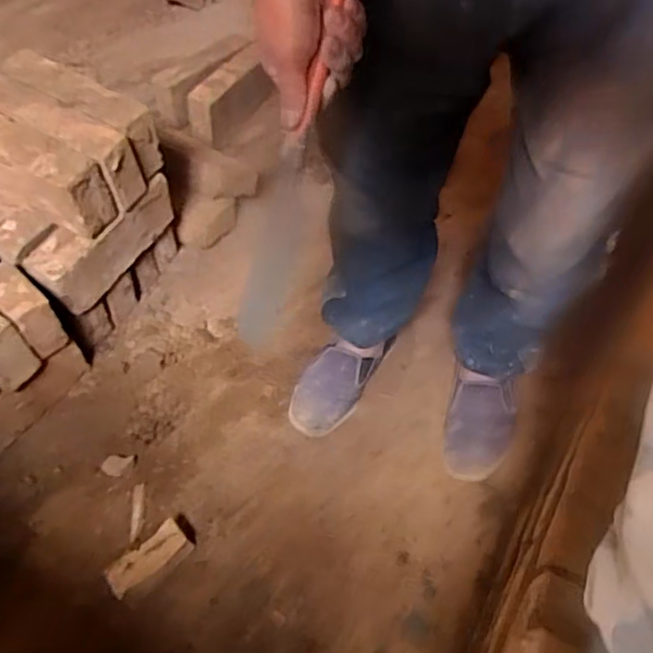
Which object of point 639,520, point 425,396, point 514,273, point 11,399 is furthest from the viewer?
point 425,396

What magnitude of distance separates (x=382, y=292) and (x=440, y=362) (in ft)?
0.756

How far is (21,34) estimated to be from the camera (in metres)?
1.842

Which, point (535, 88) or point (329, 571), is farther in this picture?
point (329, 571)

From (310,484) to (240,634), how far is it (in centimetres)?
22.7

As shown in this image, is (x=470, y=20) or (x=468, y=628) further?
(x=468, y=628)

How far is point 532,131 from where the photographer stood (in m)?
0.553

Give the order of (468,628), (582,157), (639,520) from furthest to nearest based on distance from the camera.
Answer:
(468,628) > (582,157) > (639,520)

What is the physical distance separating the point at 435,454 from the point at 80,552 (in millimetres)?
543

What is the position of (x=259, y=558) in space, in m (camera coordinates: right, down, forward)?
(-0.093, 0.335, 0.886)

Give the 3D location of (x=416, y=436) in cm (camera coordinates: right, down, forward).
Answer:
(15.0, 18.2, 100.5)

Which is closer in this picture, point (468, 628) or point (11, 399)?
point (468, 628)

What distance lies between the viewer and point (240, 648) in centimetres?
81.8

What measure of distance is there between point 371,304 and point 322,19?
0.471 meters

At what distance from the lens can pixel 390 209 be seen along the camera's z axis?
0.736m

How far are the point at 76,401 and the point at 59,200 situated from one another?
0.335 meters

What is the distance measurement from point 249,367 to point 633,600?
0.866 meters

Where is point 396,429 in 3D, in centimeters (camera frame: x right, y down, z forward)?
(11.7, 17.2, 100.5)

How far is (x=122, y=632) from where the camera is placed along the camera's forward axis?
840 millimetres

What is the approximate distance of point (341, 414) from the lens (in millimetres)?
996

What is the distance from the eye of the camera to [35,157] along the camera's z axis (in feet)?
2.896

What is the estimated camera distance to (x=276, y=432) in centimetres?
99.9

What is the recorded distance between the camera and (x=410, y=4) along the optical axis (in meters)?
0.564
